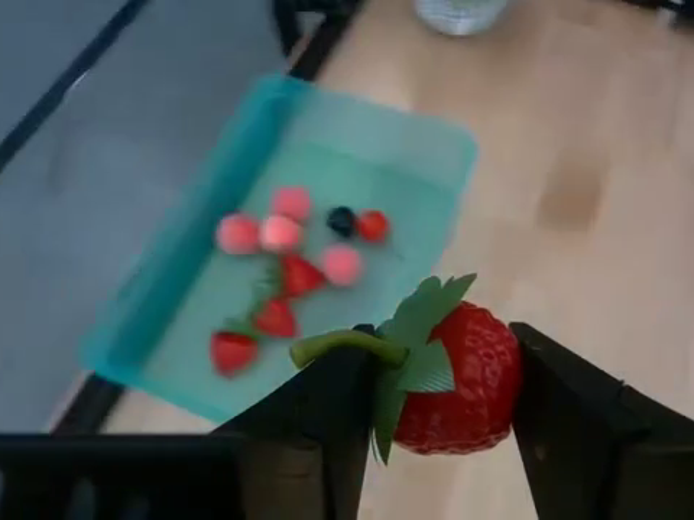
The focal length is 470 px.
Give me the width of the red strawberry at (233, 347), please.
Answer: 3.0 cm
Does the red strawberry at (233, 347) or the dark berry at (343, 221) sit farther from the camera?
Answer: the dark berry
